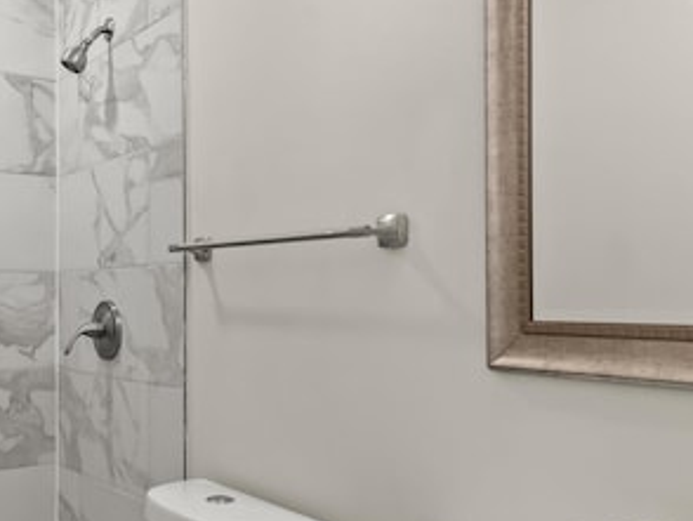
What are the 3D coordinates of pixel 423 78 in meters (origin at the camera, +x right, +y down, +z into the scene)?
(0.11, -0.27, 1.25)

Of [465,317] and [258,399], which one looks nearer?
[465,317]

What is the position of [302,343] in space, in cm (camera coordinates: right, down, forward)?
(-8, 15, 145)

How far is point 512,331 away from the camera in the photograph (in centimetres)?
112

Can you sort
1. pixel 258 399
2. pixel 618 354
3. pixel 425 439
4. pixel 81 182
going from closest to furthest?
1. pixel 618 354
2. pixel 425 439
3. pixel 258 399
4. pixel 81 182

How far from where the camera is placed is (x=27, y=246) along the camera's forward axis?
2.24m

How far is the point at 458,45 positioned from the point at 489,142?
16cm

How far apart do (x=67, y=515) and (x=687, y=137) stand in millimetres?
1921

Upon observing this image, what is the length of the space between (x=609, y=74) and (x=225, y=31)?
87cm

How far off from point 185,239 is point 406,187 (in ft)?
2.24

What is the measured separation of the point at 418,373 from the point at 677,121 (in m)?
0.49

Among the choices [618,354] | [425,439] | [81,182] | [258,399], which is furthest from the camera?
[81,182]

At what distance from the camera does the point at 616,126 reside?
105 cm

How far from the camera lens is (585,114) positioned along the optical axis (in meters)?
1.07

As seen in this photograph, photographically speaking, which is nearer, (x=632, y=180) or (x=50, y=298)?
(x=632, y=180)

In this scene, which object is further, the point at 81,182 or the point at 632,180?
the point at 81,182

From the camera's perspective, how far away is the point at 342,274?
1374mm

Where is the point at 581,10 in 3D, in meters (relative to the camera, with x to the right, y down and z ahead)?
(0.29, -0.31, 1.08)

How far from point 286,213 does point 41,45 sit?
1.26 meters

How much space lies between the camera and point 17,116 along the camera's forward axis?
2.24 m

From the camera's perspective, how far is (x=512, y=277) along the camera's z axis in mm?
1121

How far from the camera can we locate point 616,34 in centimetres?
105

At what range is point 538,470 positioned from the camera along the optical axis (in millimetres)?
1087
